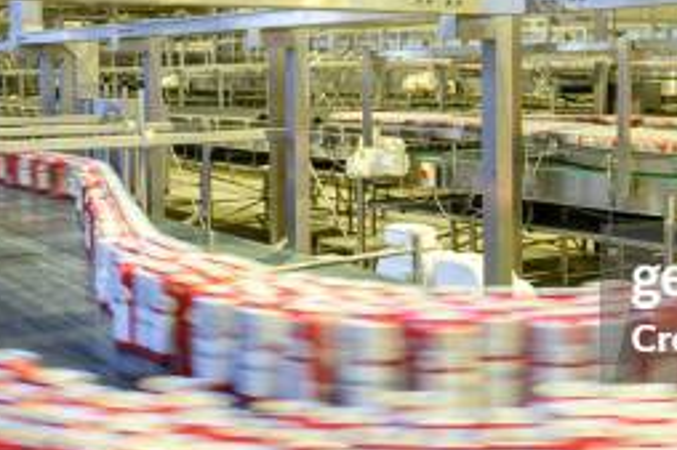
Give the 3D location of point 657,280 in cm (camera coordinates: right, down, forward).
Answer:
(51, 9, 155)

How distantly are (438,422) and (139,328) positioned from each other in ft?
2.90

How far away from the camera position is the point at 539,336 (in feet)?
5.10

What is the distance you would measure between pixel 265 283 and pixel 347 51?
6775 mm

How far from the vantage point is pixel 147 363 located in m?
2.06

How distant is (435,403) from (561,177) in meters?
4.07

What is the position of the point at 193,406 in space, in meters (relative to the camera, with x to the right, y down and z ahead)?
(-0.20, 0.25, 1.48)

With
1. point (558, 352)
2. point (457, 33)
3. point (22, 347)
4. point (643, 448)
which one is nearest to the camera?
point (643, 448)

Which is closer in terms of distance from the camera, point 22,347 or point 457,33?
point 22,347

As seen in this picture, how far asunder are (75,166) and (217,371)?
3225 mm

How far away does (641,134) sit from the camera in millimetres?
5414

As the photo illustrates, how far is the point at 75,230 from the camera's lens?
412cm

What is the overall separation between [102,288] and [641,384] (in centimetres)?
136

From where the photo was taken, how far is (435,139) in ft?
24.9

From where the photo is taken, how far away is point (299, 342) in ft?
5.29

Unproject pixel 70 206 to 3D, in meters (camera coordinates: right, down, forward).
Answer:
(-1.24, -0.10, 4.85)

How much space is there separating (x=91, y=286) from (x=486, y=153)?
4.00ft

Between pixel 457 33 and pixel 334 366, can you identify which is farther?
pixel 457 33

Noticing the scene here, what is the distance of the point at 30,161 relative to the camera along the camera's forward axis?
5612 millimetres

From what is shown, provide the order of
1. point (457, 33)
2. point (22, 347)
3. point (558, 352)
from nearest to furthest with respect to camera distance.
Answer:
point (558, 352)
point (22, 347)
point (457, 33)

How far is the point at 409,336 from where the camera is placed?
1.56 meters

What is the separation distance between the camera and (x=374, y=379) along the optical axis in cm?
159
